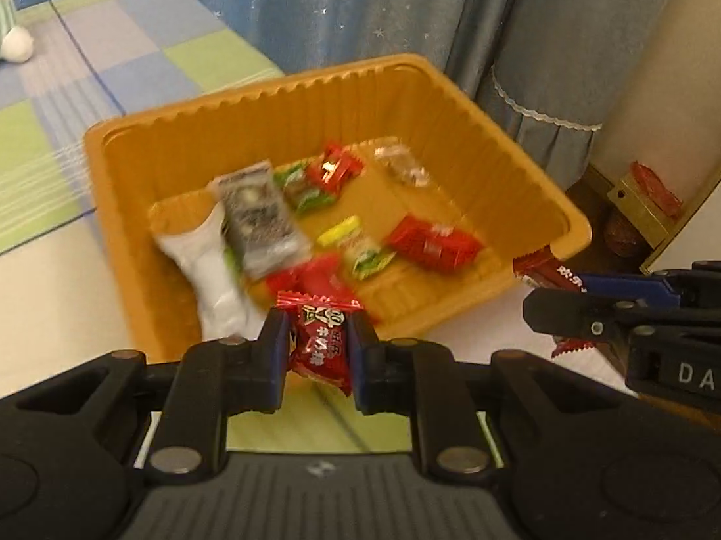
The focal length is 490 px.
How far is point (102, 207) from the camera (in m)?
0.257
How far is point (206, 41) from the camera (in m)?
0.497
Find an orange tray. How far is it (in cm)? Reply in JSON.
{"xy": [152, 163], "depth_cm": 32.6}
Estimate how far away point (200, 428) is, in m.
0.068
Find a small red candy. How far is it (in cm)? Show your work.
Position in the image: (433, 246)
Opposite edges: (391, 232), (475, 257)
Span in pixels = √((475 − 391)² + (257 − 232)²) = 88 px
Physical span ≈ 5.8 cm
Distance = focal length × physical span / span in pixels = 490 × 5.8 / 88 = 32.3 cm
